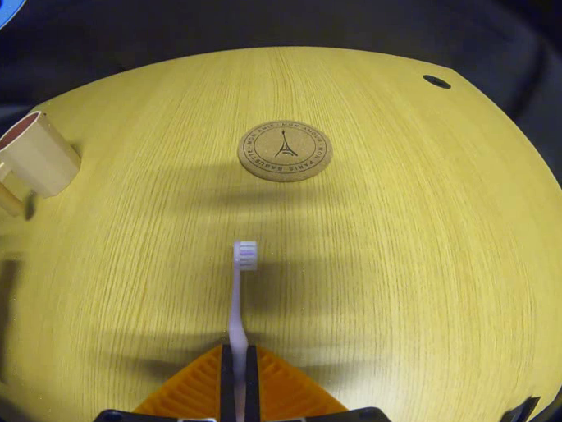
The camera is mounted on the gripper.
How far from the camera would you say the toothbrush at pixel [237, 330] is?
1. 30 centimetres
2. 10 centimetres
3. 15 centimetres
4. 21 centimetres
3. 15 centimetres
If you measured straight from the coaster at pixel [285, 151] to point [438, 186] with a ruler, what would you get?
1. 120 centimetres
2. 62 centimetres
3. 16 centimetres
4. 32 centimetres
3. 16 centimetres
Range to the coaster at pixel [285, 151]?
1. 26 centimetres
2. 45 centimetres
1. 26 centimetres
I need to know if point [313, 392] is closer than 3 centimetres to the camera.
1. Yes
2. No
2. No
